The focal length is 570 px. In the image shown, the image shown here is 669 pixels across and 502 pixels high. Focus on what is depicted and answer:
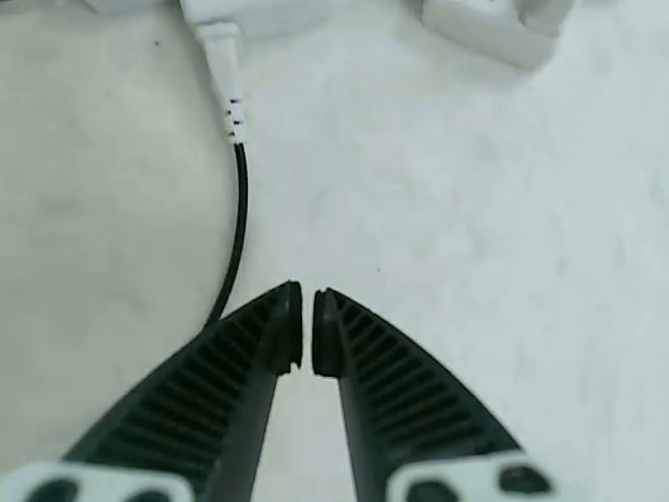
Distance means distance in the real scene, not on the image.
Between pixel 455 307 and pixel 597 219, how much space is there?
0.059 meters

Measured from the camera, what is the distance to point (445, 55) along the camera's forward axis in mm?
208

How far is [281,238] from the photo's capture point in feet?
0.647

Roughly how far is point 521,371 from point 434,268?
44mm

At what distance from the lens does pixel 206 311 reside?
0.635 feet

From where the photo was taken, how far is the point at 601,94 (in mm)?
208

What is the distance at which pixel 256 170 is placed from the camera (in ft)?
0.654

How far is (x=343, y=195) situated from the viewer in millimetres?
199

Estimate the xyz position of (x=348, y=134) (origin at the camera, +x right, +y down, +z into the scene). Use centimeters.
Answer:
(0.5, -4.1, 20.2)

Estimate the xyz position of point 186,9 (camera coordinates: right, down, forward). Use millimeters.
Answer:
(-47, -77, 179)

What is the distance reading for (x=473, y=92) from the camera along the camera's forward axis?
206 millimetres

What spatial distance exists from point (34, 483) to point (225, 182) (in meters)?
0.136

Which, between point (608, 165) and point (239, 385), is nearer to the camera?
point (239, 385)

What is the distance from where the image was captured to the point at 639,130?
207mm

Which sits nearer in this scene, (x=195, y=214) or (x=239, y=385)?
(x=239, y=385)

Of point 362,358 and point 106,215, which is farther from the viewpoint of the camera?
point 106,215

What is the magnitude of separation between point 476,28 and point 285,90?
0.069 m

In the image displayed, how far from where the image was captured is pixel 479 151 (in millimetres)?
203

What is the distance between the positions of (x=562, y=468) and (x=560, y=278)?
61 millimetres

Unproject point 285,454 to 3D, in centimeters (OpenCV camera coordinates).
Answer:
(-1.6, 6.6, 18.9)

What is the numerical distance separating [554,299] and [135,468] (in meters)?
0.155
